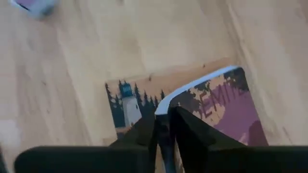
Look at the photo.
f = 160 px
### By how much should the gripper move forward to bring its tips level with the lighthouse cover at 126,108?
Around 6.5 centimetres forward.

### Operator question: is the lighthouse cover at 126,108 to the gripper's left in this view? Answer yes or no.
yes

